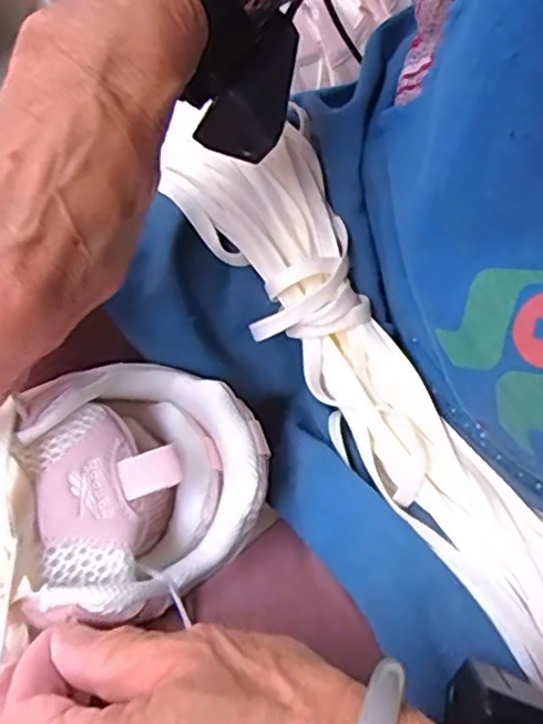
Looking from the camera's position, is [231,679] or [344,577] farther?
[344,577]

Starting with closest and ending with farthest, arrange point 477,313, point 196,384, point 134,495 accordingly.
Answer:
point 477,313 → point 134,495 → point 196,384

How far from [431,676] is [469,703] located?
15 millimetres

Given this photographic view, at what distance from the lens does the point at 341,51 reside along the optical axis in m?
0.593

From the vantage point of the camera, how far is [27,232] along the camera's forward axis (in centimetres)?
21.1

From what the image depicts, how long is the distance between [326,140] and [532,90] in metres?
0.177

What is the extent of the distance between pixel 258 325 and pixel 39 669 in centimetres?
15.4

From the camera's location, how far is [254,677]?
20.1 cm

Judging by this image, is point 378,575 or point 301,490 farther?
point 301,490

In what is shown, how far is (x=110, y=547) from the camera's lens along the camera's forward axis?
0.266 m

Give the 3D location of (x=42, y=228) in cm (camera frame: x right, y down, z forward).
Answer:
(-6.9, -4.1, 21.2)

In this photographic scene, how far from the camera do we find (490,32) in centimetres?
20.2

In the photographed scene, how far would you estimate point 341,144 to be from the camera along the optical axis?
1.175 ft

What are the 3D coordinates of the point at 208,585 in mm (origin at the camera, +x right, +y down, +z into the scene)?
(-24, 88, 291)

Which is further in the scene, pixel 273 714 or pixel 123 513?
pixel 123 513

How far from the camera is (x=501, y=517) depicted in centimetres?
29.2

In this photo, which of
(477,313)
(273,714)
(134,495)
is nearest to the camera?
(273,714)

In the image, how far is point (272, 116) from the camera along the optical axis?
0.271 metres

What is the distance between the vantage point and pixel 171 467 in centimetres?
28.1

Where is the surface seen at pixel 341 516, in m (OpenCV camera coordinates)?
(0.032, 0.067, 0.311)

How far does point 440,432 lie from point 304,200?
5.15 inches

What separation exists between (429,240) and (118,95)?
130 millimetres

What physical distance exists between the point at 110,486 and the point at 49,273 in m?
0.093
